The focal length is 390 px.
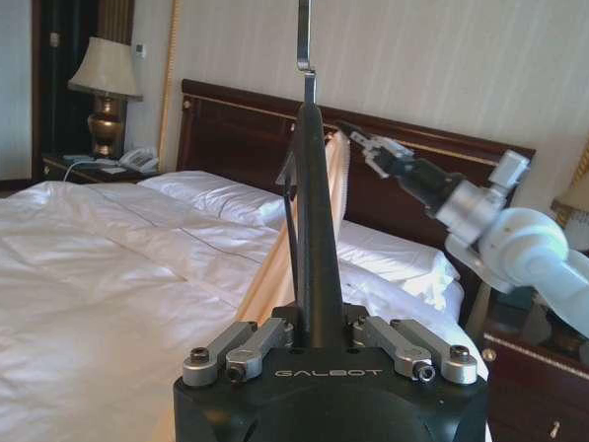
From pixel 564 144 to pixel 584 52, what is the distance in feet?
1.167

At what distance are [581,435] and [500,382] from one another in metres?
0.273

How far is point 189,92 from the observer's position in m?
2.384

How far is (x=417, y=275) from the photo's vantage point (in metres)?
1.474

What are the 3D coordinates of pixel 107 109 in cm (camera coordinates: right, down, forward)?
(-121.2, -72.4, 250.9)

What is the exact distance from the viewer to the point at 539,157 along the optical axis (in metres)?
1.641

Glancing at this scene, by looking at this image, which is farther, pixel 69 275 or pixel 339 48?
pixel 339 48

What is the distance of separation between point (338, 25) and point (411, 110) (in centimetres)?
57.9

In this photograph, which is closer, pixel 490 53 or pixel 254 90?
pixel 490 53

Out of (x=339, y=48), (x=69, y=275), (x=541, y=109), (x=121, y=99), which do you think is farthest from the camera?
(x=121, y=99)

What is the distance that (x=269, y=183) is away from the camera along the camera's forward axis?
2.252 metres

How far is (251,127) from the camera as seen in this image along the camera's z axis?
2.234 metres

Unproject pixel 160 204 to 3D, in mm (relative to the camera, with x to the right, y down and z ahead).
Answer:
(-588, -71, 1704)

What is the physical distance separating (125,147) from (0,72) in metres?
1.300

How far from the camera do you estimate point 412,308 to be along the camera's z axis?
1.185 m

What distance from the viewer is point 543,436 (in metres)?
1.305

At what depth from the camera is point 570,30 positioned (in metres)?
1.535
